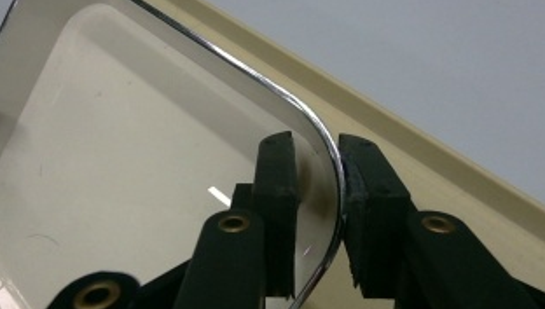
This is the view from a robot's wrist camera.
### So how far away from us is pixel [348, 103] in this picture?
Around 18.8 cm

### So how far away from us is pixel [474, 70] in this picture?
Around 20.0 cm

### So how far away from us is pixel [400, 257] in this picture?
Around 7.5 cm

### So how far away from us is pixel [229, 157] in this picture?
Around 11.6 cm

